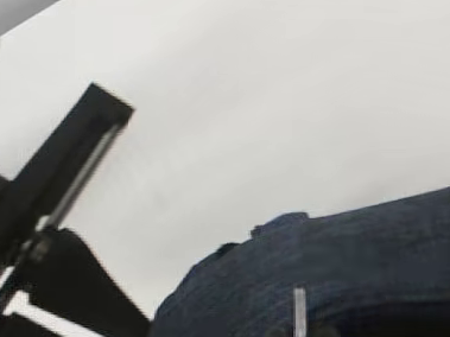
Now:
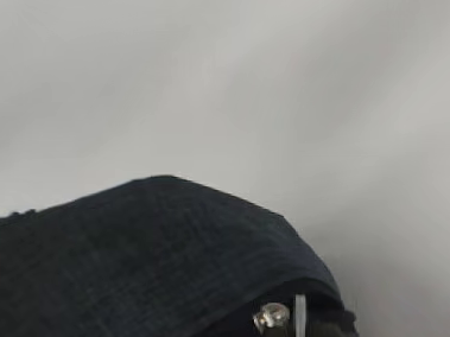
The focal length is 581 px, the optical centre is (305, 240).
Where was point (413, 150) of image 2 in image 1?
out of view
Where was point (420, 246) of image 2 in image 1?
out of view
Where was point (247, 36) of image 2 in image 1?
out of view
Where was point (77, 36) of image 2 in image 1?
[349, 75]
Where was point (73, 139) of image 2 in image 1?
[342, 162]
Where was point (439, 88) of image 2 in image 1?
out of view
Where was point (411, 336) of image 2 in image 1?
out of view
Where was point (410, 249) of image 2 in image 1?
out of view
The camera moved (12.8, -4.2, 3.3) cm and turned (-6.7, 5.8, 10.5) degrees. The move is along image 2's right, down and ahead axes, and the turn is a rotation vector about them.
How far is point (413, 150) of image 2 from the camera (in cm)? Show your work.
Same point in image 1: out of view, so can't triangulate
Depth ≈ 34.6 cm
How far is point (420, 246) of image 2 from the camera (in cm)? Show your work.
Same point in image 1: out of view, so can't triangulate
Depth ≈ 32.3 cm
